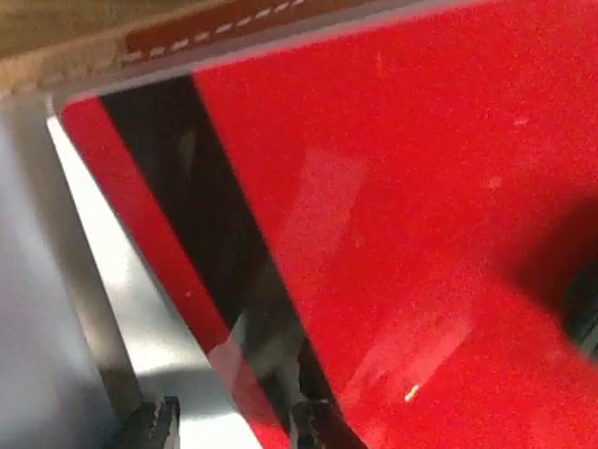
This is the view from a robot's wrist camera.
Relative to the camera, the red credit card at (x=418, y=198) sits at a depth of 65 millimetres.
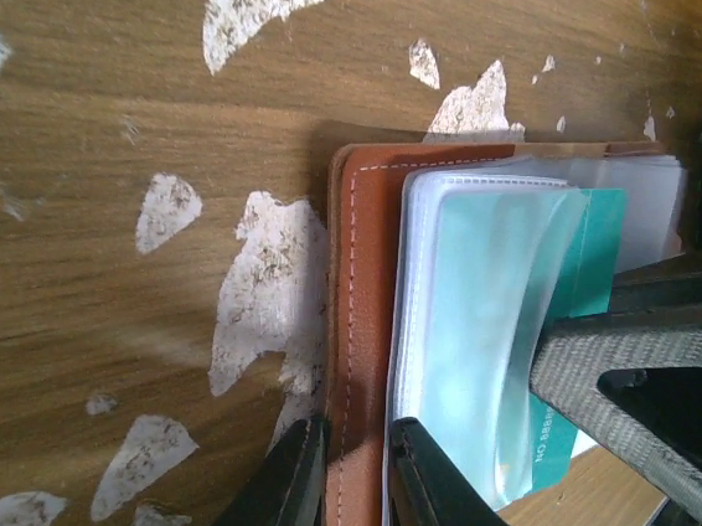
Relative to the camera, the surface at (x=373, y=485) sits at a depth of 101 millimetres.
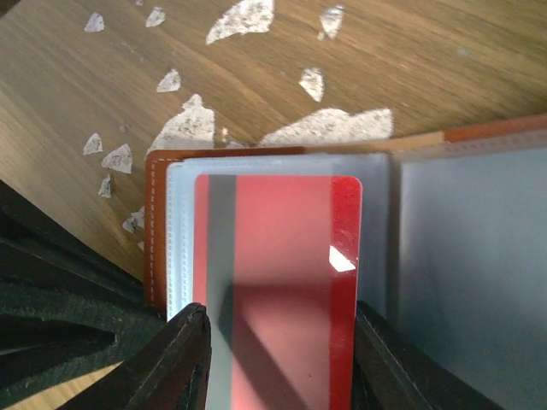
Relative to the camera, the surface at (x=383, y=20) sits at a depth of 95 millimetres.
